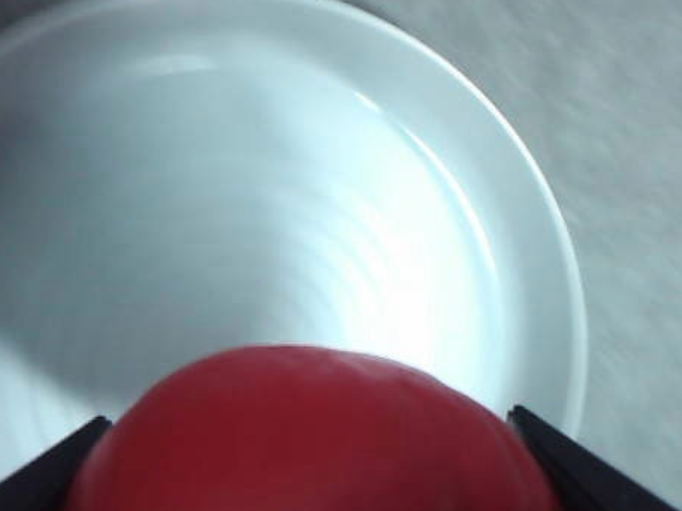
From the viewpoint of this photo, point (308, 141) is 17.3 centimeters away.
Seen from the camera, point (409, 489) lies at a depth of 7.7 centimeters.
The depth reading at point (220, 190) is 17.0 centimeters.
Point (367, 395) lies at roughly 8.5 centimeters from the camera.
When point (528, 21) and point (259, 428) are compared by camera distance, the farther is point (528, 21).
